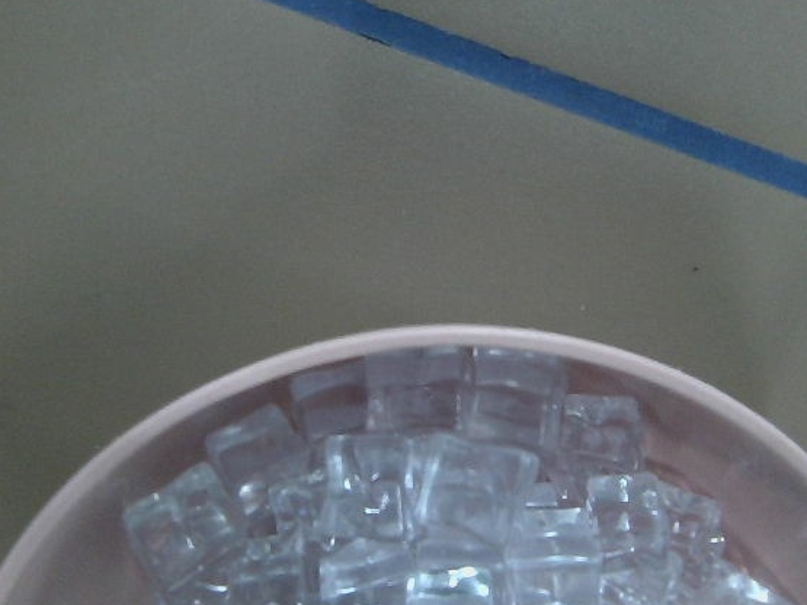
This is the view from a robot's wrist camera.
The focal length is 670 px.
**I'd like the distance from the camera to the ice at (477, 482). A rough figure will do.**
16 cm

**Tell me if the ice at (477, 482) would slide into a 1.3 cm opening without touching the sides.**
no

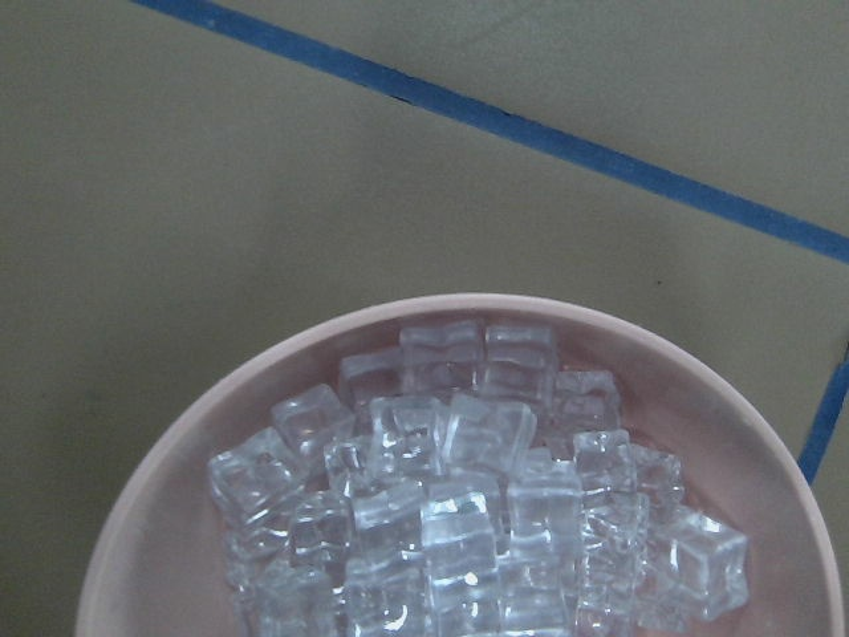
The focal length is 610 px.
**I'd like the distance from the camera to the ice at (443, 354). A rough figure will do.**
19 cm

